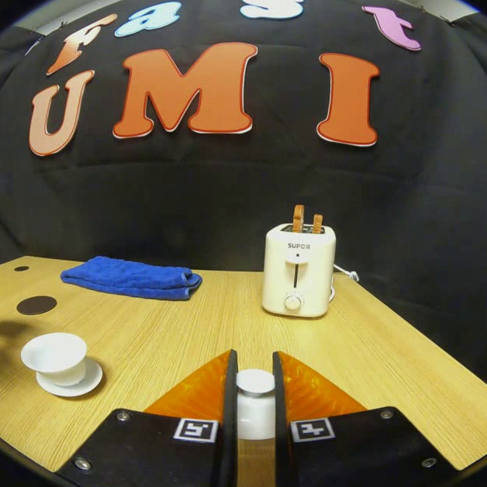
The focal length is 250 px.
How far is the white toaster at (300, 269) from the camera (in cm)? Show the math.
True span ≈ 12.1 cm
Endpoints: (263, 267), (332, 272)
Span in the image = √((332 - 263)² + (272 - 267)²) = 69 px
Depth = focal length × true span / span in the image = 250 × 12.1 / 69 = 43.8 cm
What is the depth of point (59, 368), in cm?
16.0
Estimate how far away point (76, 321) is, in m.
0.340
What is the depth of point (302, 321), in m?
0.421
